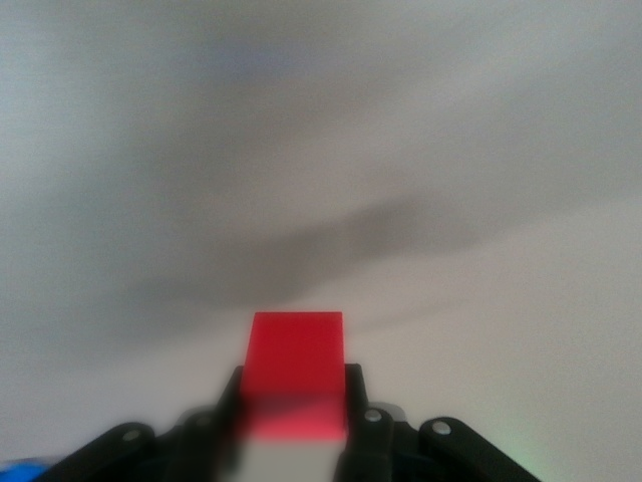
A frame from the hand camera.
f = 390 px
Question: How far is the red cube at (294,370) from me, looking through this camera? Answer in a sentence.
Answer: The red cube at (294,370) sits about 137mm away.

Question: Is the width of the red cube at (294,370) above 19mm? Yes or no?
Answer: Yes

